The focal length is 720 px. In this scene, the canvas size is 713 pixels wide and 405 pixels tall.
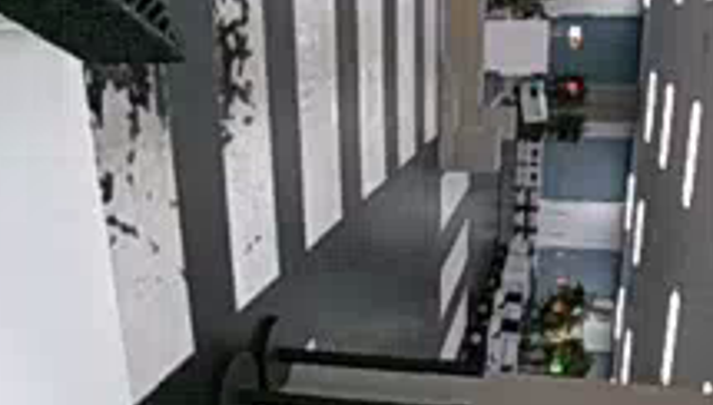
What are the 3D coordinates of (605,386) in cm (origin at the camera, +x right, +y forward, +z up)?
(107.5, 296.7, -79.6)

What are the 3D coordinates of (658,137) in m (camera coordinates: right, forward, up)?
(4.744, 10.903, 1.023)

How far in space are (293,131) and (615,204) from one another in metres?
12.200

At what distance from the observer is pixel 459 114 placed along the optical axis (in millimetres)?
6947

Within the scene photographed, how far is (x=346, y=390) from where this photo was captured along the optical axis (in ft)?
10.445

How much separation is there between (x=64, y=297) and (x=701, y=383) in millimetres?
7193

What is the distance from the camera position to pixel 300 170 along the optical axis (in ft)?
10.747

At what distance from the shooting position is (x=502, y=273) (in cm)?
1152.7

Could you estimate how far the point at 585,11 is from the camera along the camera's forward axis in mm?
13526

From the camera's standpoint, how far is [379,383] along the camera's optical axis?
3.205m

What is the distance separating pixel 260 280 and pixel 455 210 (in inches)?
209.17

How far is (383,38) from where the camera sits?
4554 mm

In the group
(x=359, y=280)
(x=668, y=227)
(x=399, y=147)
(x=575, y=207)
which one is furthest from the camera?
(x=575, y=207)

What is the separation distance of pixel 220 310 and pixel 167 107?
758 millimetres

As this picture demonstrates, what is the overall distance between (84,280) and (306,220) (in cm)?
274.8

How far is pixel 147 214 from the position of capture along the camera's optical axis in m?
2.125

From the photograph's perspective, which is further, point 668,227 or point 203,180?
point 668,227

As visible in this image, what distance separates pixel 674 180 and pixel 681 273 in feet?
5.179

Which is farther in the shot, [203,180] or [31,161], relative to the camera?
[203,180]

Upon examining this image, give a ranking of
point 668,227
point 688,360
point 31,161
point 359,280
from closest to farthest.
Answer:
point 31,161 → point 359,280 → point 688,360 → point 668,227

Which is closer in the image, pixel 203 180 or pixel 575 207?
pixel 203 180

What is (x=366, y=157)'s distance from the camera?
4.299 meters

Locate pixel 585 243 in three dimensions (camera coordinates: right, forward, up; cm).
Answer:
(473.0, 1438.9, -85.4)
